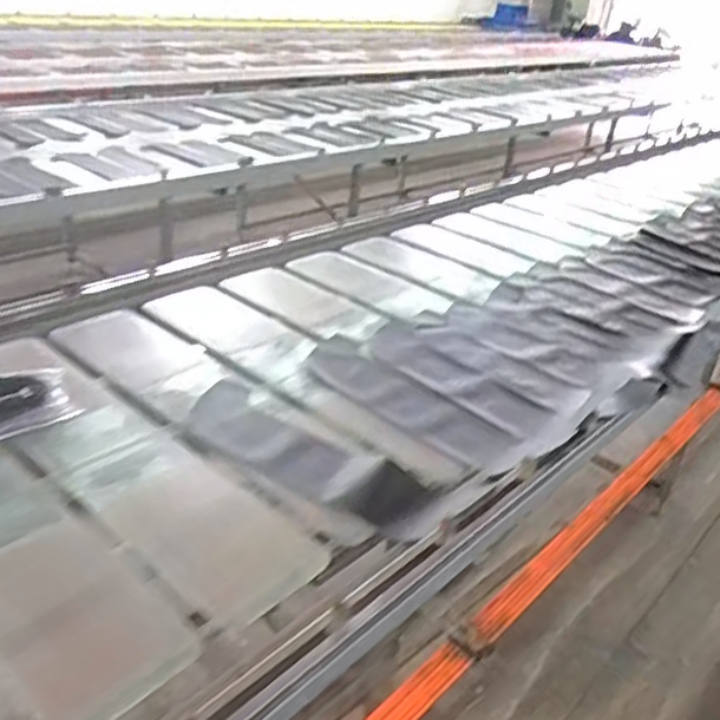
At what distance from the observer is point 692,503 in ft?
7.699

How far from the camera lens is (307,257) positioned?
200.3 cm

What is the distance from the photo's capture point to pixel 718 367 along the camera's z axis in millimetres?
2072

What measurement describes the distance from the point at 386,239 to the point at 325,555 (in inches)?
51.71

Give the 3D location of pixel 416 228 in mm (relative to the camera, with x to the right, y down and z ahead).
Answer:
(174, -408, 2253)

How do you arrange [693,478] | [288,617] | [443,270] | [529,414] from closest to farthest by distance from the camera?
[288,617] → [529,414] → [443,270] → [693,478]

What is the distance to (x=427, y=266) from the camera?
7.187 ft

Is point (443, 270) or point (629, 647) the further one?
point (443, 270)

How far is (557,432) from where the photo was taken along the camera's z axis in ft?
4.304

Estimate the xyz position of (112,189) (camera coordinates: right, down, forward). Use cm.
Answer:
(-78.6, -54.2, 231.0)

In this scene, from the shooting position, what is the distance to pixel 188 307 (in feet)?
5.445

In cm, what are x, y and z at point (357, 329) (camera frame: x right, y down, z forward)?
(-0.7, -6.9, 167.1)

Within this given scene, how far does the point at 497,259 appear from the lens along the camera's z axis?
7.362 feet

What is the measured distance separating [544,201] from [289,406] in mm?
1609

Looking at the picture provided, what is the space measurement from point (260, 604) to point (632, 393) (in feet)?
2.691

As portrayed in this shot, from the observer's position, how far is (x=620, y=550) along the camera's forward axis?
2.188 m

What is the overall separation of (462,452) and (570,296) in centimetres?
74.7

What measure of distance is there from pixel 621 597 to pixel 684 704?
31.8cm

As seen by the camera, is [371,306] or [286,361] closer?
[286,361]

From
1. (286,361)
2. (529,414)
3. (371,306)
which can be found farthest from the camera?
(371,306)

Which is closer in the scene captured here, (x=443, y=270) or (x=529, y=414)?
(x=529, y=414)

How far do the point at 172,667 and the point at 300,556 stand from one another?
22.9 cm

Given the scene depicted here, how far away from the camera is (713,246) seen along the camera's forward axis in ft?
7.355
